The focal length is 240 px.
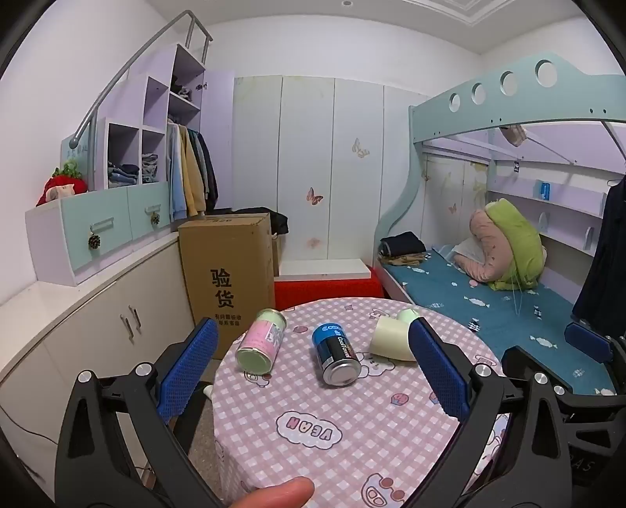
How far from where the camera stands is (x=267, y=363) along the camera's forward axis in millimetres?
373

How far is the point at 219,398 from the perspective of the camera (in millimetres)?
321

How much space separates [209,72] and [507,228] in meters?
2.425

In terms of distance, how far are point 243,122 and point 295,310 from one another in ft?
5.062

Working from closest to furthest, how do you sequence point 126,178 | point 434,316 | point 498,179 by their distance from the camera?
point 434,316 → point 126,178 → point 498,179

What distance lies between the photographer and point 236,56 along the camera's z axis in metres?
1.367

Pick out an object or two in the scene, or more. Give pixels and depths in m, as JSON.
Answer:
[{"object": "blue mattress", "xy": [489, 309], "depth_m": 1.026}, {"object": "pink-green can", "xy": [261, 341], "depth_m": 0.387}, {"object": "blue-black can", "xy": [337, 354], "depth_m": 0.361}, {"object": "pale cream cup", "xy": [391, 338], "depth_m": 0.397}, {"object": "cardboard box", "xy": [229, 270], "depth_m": 1.134}, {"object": "round table", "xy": [352, 438], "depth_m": 0.259}]

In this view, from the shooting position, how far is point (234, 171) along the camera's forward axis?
1.667 m

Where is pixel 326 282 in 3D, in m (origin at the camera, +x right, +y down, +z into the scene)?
(0.090, 0.208, 1.594)

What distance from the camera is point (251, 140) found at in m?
1.611

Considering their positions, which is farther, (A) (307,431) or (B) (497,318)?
(B) (497,318)

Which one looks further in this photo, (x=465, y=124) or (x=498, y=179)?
(x=498, y=179)

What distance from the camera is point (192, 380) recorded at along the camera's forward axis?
3.10 inches

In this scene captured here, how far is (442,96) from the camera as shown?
111.0cm

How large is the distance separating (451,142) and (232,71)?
185.1 centimetres

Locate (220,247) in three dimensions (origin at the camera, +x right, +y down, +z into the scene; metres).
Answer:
(-0.446, -0.019, 1.092)

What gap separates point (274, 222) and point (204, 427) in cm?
130.6

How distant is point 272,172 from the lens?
1.698 m
